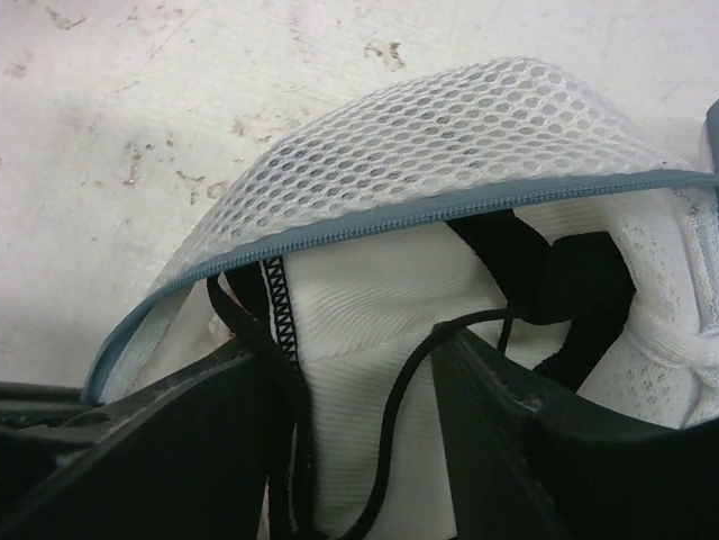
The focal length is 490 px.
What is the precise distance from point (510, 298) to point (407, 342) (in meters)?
0.04

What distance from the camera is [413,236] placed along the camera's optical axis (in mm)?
156

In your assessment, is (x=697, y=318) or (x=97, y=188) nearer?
(x=697, y=318)

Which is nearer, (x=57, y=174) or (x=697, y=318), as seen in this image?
(x=697, y=318)

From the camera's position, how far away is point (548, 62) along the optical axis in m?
0.24

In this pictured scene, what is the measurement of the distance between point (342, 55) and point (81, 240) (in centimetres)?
14.6

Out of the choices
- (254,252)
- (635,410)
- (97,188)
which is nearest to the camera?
(254,252)

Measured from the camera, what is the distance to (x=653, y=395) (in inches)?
5.22

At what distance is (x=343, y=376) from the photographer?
0.488ft

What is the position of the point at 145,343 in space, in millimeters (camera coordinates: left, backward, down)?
(61, -140, 21)

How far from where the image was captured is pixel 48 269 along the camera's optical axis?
0.21 metres

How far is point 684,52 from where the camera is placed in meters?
0.24

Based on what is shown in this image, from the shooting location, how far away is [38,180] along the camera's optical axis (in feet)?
0.71

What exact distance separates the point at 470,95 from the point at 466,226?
0.05 metres

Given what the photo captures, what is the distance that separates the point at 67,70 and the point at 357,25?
0.14 meters

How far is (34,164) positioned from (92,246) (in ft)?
0.16

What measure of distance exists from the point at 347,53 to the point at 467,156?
148mm

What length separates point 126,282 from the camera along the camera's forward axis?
0.21 meters

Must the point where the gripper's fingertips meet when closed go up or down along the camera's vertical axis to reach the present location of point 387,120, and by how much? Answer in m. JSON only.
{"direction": "up", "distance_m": 0.057}

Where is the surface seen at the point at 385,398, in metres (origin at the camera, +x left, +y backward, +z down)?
(-0.009, -0.155, 0.041)

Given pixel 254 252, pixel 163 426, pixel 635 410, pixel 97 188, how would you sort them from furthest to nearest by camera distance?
pixel 97 188 → pixel 635 410 → pixel 254 252 → pixel 163 426

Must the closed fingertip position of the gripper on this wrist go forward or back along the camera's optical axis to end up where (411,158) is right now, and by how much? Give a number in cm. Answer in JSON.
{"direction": "back", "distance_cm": 3.3}

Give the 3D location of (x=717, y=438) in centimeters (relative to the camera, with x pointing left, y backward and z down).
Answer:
(-2.5, -3.3, 1.2)

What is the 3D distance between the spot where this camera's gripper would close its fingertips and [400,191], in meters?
0.05

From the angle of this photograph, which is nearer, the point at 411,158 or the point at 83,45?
the point at 411,158

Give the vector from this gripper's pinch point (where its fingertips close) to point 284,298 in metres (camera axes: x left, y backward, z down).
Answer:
(0.021, 0.005, -0.010)

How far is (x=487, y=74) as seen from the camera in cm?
12.5
